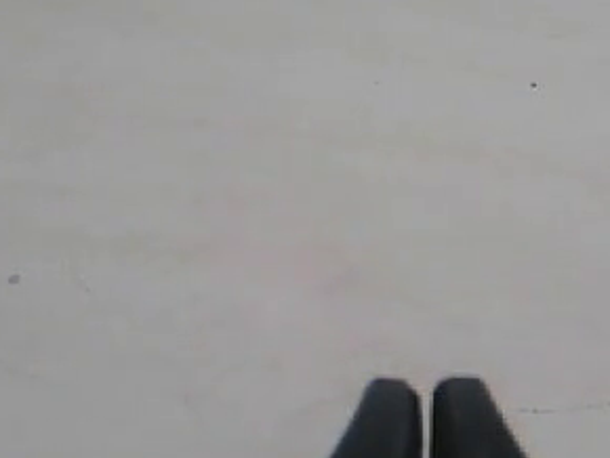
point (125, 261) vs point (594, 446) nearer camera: Point (594, 446)
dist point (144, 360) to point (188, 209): 8.6 centimetres
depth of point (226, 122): 48.7 centimetres
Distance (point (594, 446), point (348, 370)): 8.8 centimetres
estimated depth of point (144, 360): 36.8 centimetres
